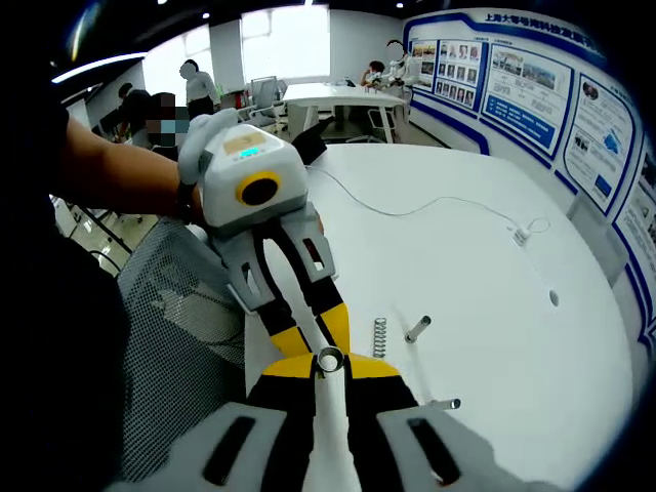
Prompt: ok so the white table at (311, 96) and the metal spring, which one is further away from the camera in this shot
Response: I think the white table.

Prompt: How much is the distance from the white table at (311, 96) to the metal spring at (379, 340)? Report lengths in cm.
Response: roughly 209.9 cm

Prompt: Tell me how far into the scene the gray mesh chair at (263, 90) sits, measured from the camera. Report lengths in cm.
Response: That's 198.6 cm.

